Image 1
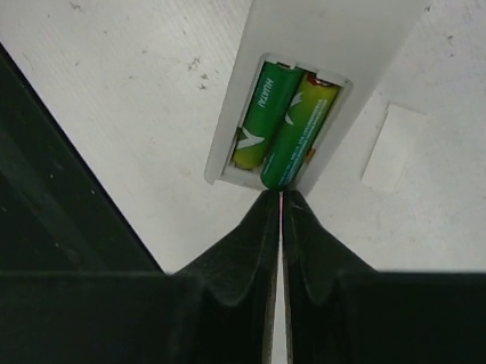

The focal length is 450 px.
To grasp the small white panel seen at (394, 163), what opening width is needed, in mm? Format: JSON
{"value_mm": 27}
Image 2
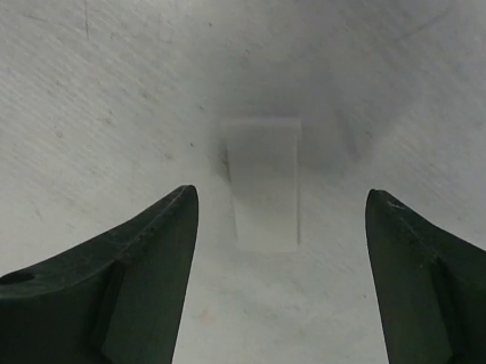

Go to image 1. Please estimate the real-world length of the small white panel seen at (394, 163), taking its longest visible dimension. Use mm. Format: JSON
{"value_mm": 62}
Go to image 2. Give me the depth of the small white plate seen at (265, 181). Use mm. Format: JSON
{"value_mm": 167}
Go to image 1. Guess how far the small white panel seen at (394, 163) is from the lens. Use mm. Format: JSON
{"value_mm": 310}
